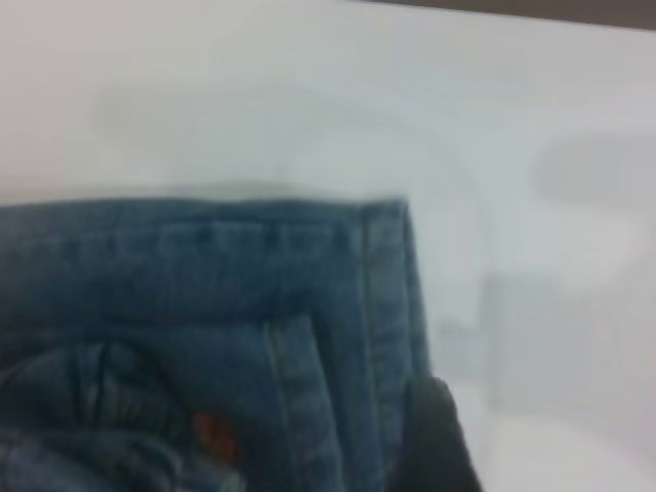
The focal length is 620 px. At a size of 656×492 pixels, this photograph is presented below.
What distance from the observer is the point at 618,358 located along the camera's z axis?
259 millimetres

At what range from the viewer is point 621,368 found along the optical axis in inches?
10.17

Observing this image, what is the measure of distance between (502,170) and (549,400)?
0.326ft

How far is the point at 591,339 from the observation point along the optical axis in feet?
0.857

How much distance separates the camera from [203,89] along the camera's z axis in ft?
0.992

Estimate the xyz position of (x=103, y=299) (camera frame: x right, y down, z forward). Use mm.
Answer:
(-97, 21, 276)

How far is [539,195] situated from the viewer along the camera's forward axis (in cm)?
26.6

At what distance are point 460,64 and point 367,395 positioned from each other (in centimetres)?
14.8

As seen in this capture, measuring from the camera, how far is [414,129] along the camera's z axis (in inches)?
10.96

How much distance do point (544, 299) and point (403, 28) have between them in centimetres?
13.5

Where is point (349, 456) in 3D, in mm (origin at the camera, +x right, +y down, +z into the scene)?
(11, 83, 253)

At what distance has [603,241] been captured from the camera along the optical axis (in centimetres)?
26.0

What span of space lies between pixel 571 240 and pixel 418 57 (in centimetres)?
10.3

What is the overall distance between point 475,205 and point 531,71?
61 mm

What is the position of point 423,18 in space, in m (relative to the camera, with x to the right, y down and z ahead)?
(0.045, -0.104, 0.280)

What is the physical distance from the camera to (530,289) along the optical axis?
26.7 cm

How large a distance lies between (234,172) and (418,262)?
3.85 inches

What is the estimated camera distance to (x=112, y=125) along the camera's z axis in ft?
1.029
